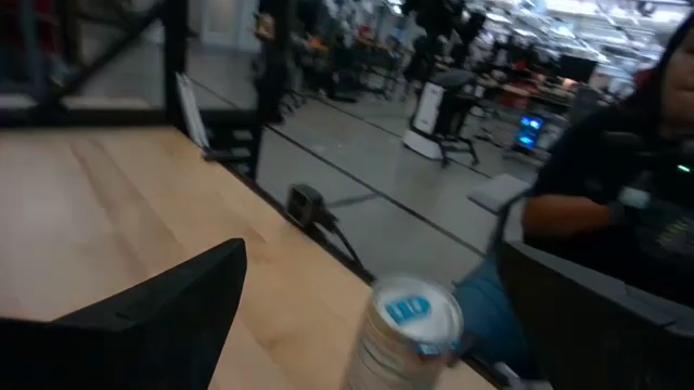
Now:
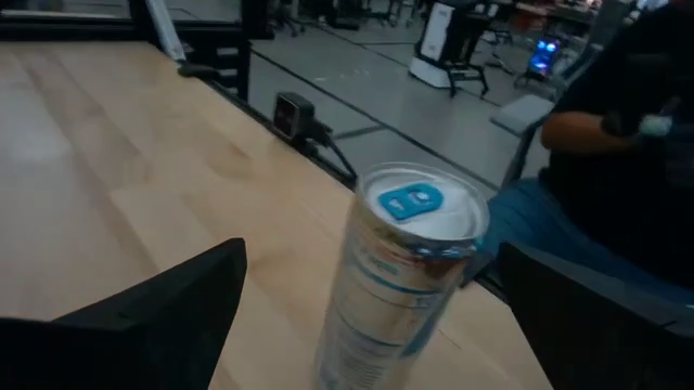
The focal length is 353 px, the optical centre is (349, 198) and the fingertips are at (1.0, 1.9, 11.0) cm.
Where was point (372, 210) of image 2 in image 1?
[380, 314]
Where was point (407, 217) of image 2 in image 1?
[404, 321]
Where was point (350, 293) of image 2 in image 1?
[363, 377]
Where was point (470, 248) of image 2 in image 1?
[449, 347]
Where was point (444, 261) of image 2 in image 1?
[430, 355]
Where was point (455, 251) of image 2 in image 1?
[438, 348]
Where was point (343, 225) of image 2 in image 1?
[356, 319]
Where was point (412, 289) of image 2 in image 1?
[407, 375]
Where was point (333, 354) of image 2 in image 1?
out of view
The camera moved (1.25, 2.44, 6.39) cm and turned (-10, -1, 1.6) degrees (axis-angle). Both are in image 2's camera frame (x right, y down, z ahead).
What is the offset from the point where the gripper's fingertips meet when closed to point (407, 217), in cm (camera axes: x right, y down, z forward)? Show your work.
In image 1: (404, 321)
Lens distortion: small
Without the rotation = (404, 321) rotated by (10, 1, -1.6) degrees = (410, 254)
Shift in y = 254 − 217 = 37 px
Pixels from centre = 254 − 198 = 56 px
Depth = (focal length × move down − pixels from centre × move ahead) / shift = (353 × 2.44 − 56 × 6.39) / 37 = (861.32 − 357.84) / 37 = 503.48 / 37 = 13.6 cm
Right of the camera = (x − centre x) × depth / focal length = (407 − 349) × 13.6 / 353 = 2.2 cm
Down from the camera = (y − centre y) × depth / focal length = (217 − 198) × 13.6 / 353 = 0.7 cm
From the fingertips = (right, down, depth) − fingertips = (2.2, 0.7, 13.6) − (1.0, 1.9, 11.0) = (1.2, -1.2, 2.6) cm
Between the fingers? no
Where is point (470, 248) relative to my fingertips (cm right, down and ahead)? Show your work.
In image 1: (449, 347)
Lens distortion: small
Without the rotation = (449, 347) rotated by (10, 1, -1.6) degrees = (453, 277)
Shift in y = 277 − 248 = 29 px
Pixels from centre = 277 − 198 = 79 px
Depth = (focal length × move down − pixels from centre × move ahead) / shift = (353 × 2.44 − 79 × 6.39) / 29 = (861.32 − 504.81) / 29 = 356.51 / 29 = 12.3 cm
Right of the camera = (x − centre x) × depth / focal length = (470 − 349) × 12.3 / 353 = 4.2 cm
Down from the camera = (y − centre y) × depth / focal length = (248 − 198) × 12.3 / 353 = 1.7 cm
From the fingertips = (right, down, depth) − fingertips = (4.2, 1.7, 12.3) − (1.0, 1.9, 11.0) = (3.2, -0.2, 1.3) cm
Between the fingers? maybe
